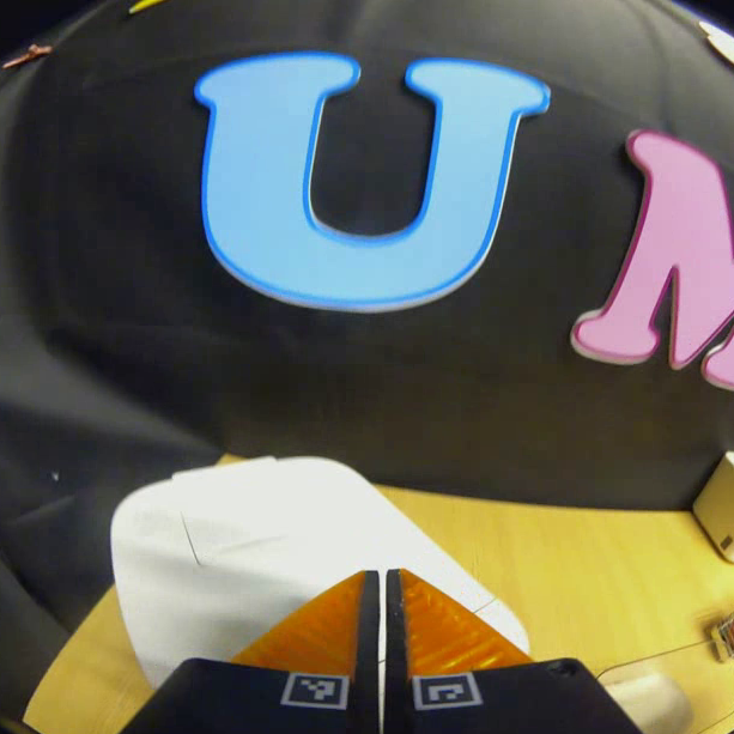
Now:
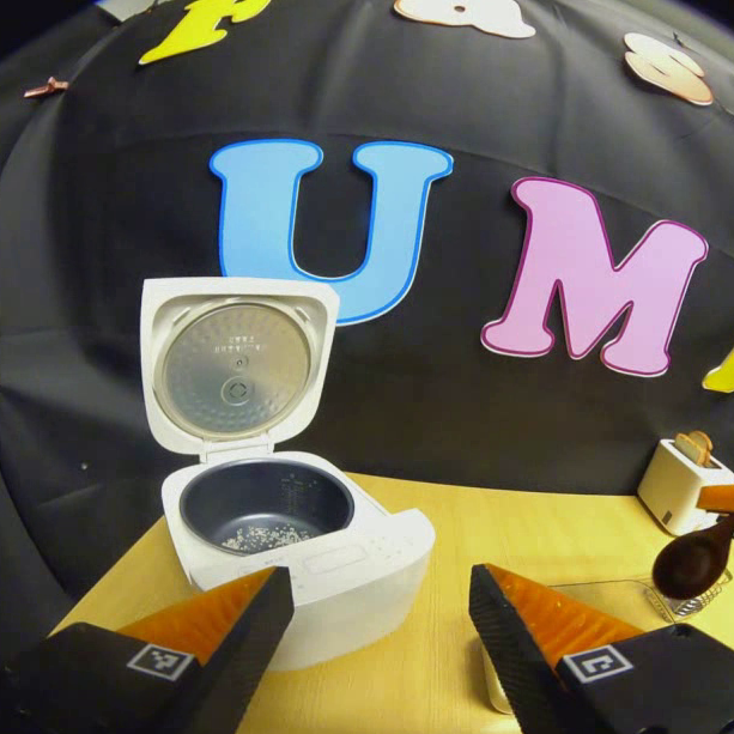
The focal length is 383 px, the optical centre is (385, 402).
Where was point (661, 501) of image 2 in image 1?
[721, 522]
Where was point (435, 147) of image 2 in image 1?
[525, 73]
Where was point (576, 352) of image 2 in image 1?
[679, 359]
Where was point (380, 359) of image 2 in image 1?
[435, 355]
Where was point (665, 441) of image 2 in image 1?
[731, 455]
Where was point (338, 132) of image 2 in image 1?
[383, 46]
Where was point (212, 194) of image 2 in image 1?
[196, 128]
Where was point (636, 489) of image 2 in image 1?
[692, 505]
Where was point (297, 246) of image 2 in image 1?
[317, 191]
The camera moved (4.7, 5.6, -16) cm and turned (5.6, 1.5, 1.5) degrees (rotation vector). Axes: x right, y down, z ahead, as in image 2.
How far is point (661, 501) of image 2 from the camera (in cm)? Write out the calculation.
In image 1: (721, 522)
Lens distortion: too large to triangulate
Depth by eye ≈ 63.3 cm
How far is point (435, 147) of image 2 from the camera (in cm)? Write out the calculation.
In image 1: (525, 73)
Lens distortion: too large to triangulate
Depth by eye ≈ 40.2 cm
